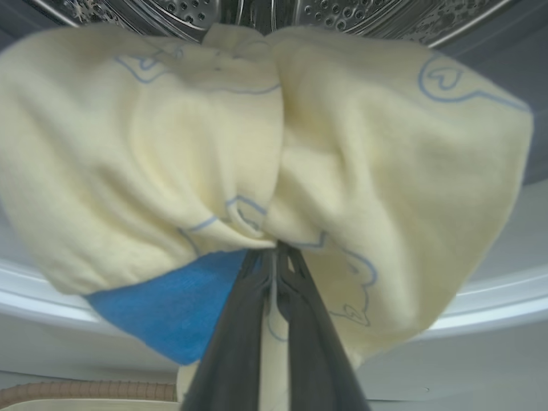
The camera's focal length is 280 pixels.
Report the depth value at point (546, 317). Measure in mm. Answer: 129mm
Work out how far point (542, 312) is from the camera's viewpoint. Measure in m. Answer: 0.13m
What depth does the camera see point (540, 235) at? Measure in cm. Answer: 11cm
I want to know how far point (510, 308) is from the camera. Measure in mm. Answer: 134mm
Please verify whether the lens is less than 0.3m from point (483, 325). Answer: yes
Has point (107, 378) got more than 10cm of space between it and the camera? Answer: yes
